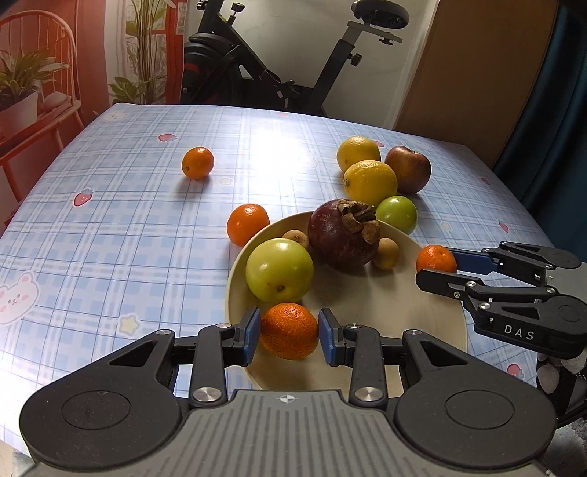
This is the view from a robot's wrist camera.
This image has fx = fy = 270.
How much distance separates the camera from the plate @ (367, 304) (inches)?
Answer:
8.6 in, roughly.
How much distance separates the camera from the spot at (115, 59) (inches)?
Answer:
22.7 in, roughly.
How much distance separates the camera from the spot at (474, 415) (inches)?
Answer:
1.8 in, roughly.
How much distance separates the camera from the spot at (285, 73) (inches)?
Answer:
45.1 in, roughly.
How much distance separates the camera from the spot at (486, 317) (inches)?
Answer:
5.1 in, roughly.
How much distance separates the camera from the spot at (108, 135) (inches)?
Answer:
13.3 in, roughly.
